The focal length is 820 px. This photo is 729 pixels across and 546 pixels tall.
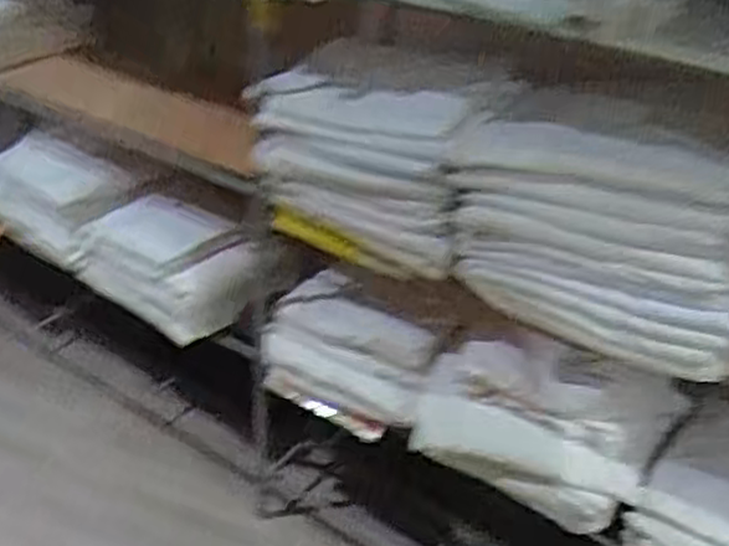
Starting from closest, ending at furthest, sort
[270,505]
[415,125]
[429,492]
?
[415,125]
[429,492]
[270,505]

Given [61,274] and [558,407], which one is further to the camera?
[61,274]

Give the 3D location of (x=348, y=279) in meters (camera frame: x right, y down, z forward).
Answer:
(-0.031, 0.013, 1.565)

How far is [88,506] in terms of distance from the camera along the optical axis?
1.77 meters

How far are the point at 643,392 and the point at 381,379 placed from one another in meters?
0.42

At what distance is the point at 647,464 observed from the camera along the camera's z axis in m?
1.20

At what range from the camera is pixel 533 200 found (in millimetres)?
1054

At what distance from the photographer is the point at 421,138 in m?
1.16

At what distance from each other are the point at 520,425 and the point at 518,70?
20.33 inches

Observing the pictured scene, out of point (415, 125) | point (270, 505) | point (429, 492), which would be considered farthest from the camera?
point (270, 505)

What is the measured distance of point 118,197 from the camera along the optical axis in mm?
1724

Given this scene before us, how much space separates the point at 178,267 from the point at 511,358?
737mm

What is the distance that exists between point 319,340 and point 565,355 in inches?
16.44

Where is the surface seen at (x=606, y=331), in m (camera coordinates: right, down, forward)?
(0.307, 0.075, 1.047)

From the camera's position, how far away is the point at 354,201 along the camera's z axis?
1237mm

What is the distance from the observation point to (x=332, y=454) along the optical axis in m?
1.81

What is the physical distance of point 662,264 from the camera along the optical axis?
993 millimetres

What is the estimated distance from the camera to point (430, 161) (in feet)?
3.79

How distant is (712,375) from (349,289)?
0.70 metres

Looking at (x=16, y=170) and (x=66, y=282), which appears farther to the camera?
(x=66, y=282)

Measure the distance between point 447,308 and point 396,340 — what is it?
112mm

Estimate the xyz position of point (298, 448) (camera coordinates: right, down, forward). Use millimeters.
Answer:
(-147, 392, 1833)

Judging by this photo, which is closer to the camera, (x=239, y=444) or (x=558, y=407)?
(x=558, y=407)
